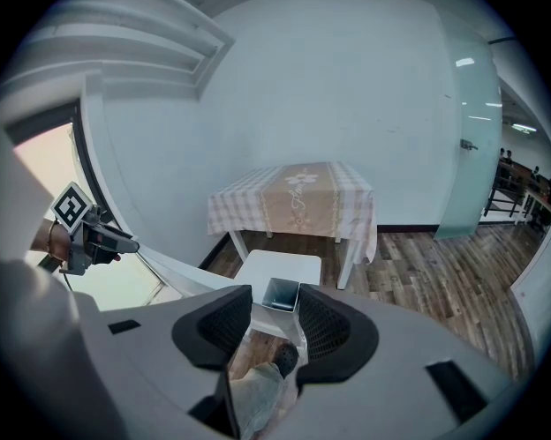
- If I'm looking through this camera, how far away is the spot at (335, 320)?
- 6.0 cm
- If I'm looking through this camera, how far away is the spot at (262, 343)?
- 63.3 cm
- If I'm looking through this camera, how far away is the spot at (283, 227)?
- 65.4 cm
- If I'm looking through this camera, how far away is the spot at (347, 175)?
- 61.1 cm
